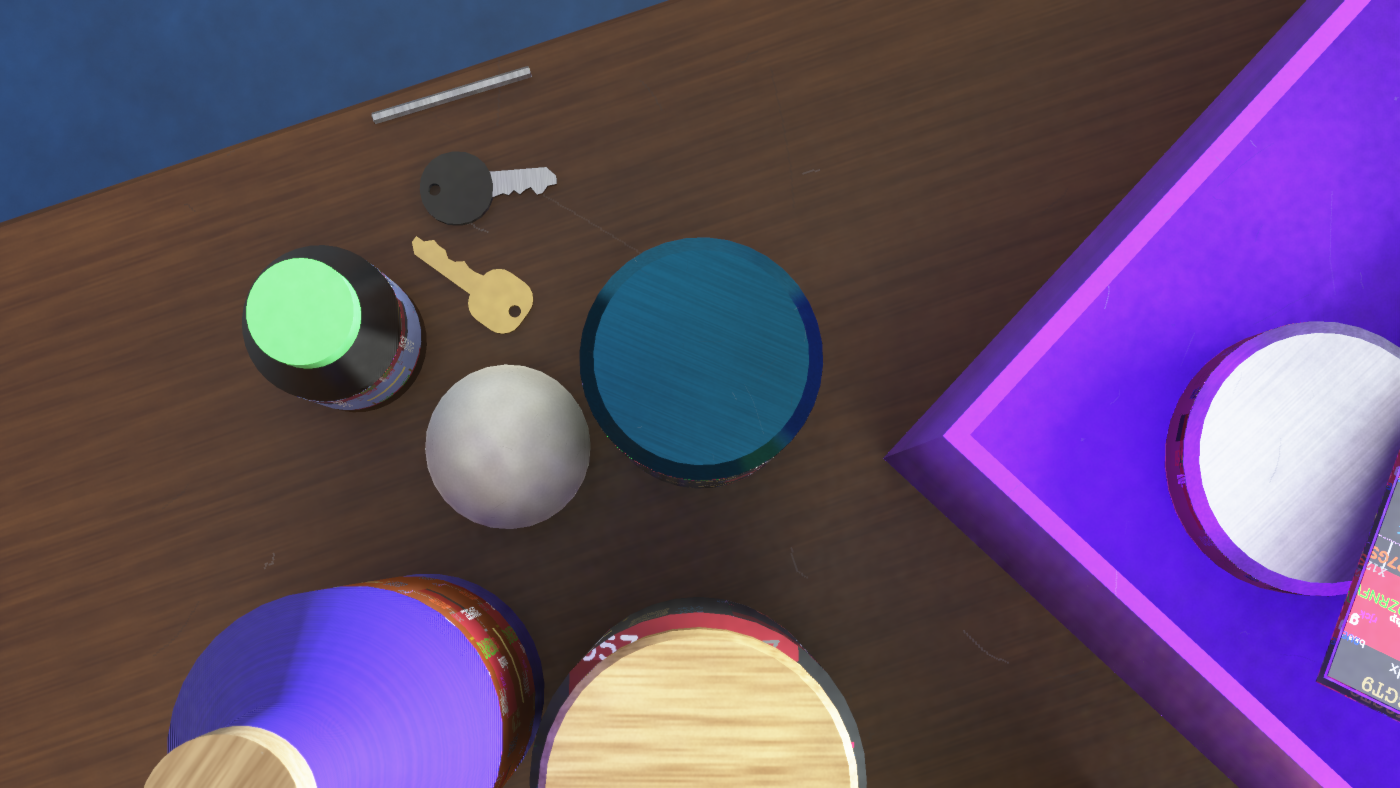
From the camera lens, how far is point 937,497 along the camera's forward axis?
666 millimetres

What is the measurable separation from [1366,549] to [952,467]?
0.153 m

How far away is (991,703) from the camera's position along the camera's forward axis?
0.693 m

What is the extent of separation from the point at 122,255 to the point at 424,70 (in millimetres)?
855

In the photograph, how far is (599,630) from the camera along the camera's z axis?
0.694m

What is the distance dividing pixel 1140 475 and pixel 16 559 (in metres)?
0.365

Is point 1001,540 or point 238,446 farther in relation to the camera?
point 238,446

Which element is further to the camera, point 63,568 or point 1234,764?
point 63,568

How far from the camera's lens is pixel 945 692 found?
27.29 inches

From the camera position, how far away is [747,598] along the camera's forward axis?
27.36 inches

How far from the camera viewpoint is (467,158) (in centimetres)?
70.0

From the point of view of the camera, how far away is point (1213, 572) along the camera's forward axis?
27.27 inches

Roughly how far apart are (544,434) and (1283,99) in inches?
10.49

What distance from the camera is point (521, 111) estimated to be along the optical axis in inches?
27.75

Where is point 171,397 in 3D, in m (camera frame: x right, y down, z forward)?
(-0.172, 0.001, 0.699)

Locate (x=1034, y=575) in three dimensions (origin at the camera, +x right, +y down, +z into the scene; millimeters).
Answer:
(99, 54, 635)
